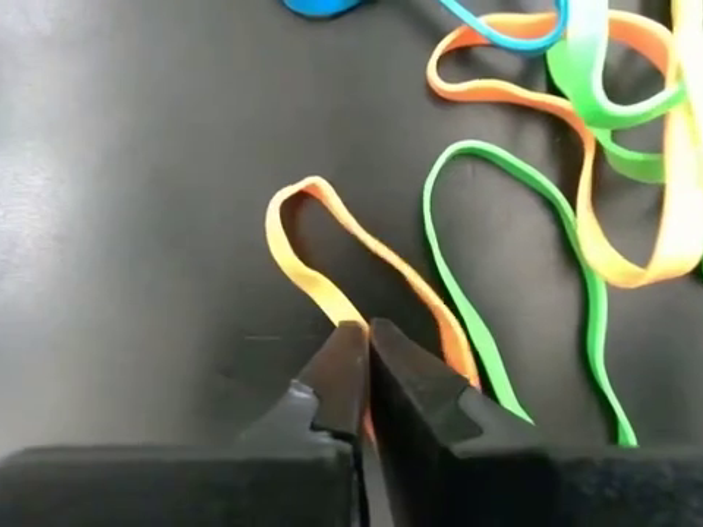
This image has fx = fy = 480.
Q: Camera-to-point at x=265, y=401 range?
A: 106 mm
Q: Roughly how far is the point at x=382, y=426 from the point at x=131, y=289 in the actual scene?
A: 63 mm
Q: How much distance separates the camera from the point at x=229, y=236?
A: 107 mm
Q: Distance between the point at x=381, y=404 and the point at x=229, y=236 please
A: 50 mm
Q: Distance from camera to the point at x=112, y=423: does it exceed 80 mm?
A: yes
